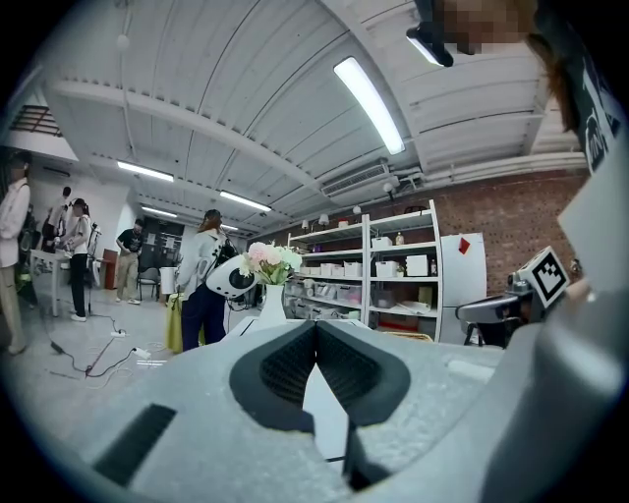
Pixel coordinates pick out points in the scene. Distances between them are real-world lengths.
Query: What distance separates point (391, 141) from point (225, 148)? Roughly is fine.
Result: 252 cm
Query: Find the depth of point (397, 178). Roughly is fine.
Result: 219 cm
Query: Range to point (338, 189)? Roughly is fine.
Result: 274 cm
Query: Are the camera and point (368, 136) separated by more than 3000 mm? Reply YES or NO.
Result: NO
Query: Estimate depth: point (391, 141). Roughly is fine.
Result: 138 cm
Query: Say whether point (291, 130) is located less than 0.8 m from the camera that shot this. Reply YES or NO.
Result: NO
